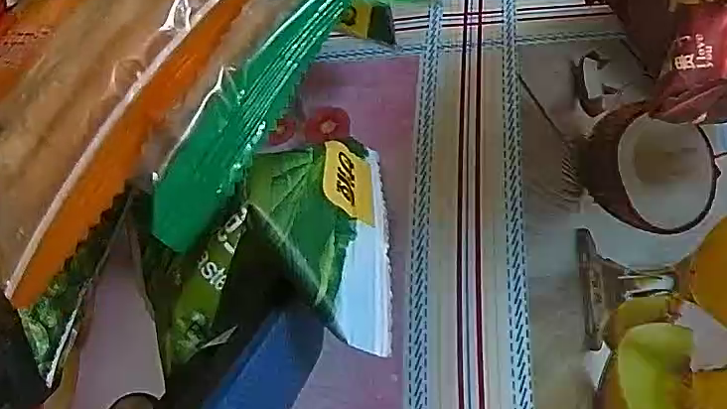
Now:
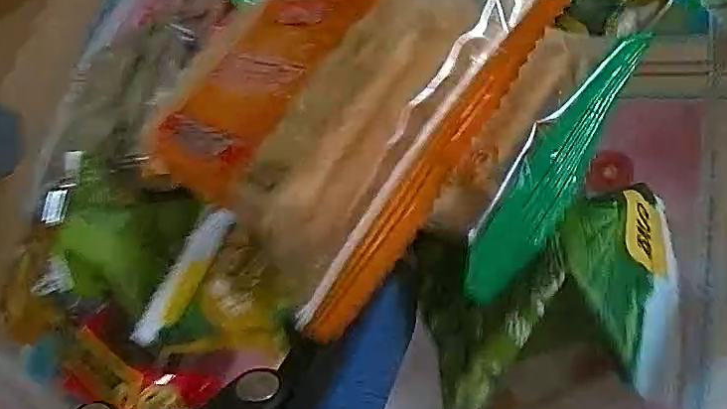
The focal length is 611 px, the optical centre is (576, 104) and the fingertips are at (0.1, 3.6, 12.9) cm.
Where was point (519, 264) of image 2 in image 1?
[207, 207]
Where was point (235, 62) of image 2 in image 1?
[7, 37]
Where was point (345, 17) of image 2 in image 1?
out of view
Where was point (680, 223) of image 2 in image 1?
[394, 173]
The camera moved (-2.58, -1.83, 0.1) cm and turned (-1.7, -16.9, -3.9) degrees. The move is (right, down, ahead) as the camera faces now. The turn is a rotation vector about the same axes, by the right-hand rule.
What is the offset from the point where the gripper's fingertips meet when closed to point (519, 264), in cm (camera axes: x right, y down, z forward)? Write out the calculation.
Match in image 1: (207, 207)
Lens distortion: noticeable, but triangulation still works here
Without the rotation = (207, 207) rotated by (1.7, 16.9, 3.9) degrees = (417, 161)
Disparity in y = 161 - 264 = -103 px
Pixels from centre = 161 - 104 = 57 px
Depth = (focal length × move down - pixels from centre × move ahead) / disparity = (611 × (-1.83) - 57 × 0.1) / (-103) = (-1118.13 - 5.7) / (-103) = -1123.83 / (-103) = 10.9 cm
Right of the camera = (x - centre x) × depth / focal length = (519 - 576) × 10.9 / 611 = -1.0 cm
Down from the camera = (y - centre y) × depth / focal length = (264 - 104) × 10.9 / 611 = 2.9 cm
Offset = (right, down, depth) - fingertips = (-1.0, 2.9, 10.9) - (0.1, 3.6, 12.9) = (-1.1, -0.7, -2.0) cm
Would closing now pinch that exact spot? maybe
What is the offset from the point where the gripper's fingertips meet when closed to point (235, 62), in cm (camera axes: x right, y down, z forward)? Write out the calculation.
Match in image 1: (7, 37)
Lens distortion: too large to triangulate
Depth ≈ 14.1 cm
Right of the camera ≈ -8.8 cm
Down from the camera ≈ -1.1 cm
Offset = (right, down, depth) - fingertips = (-8.8, -1.1, 14.1) - (0.1, 3.6, 12.9) = (-8.9, -4.7, 1.2) cm
Would closing now pinch that exact spot? no
